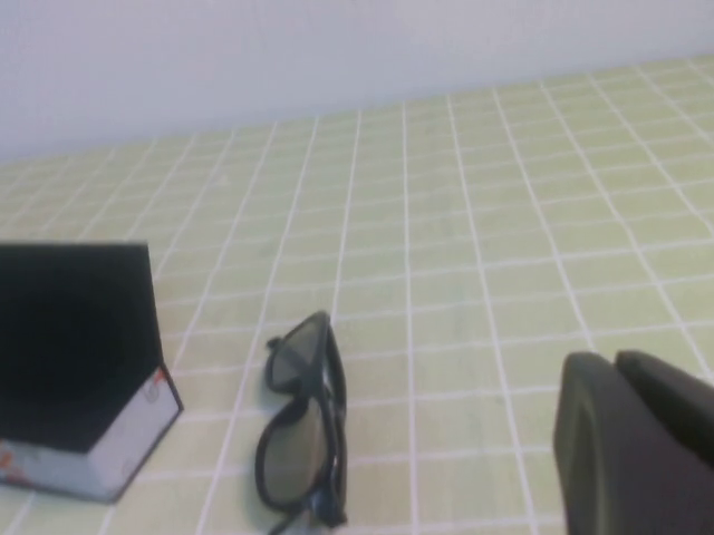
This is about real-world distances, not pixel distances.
**Question:** Now find how far the spot at pixel [27, 470] is from the spot at pixel [256, 145]. Use a full sentence.
**Answer:** The 3D distance between the spot at pixel [256, 145] and the spot at pixel [27, 470] comes to 0.428 meters.

**Question:** Tell me the distance from the viewpoint to the spot at pixel [42, 486]. Use a full sentence.
**Answer:** The distance between the lens and the spot at pixel [42, 486] is 0.349 meters.

**Question:** The spot at pixel [505, 519]: less than 0.1 meters from camera?
**Answer:** no

**Question:** From this vantage point, how far off is the spot at pixel [256, 145]? Use a full sentence.
**Answer:** The distance between the lens and the spot at pixel [256, 145] is 0.694 meters.

**Question:** Calculate the distance from the spot at pixel [51, 415] to the spot at pixel [42, 486]. Use a full sentence.
**Answer:** The Euclidean distance from the spot at pixel [51, 415] to the spot at pixel [42, 486] measures 0.041 meters.

